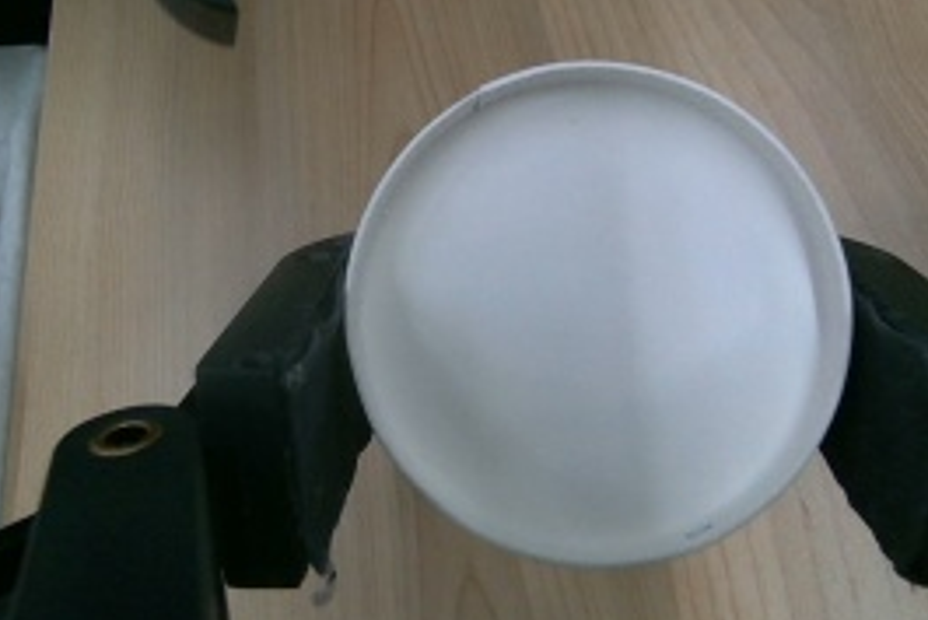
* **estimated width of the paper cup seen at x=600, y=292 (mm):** 54
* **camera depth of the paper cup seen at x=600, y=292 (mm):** 84
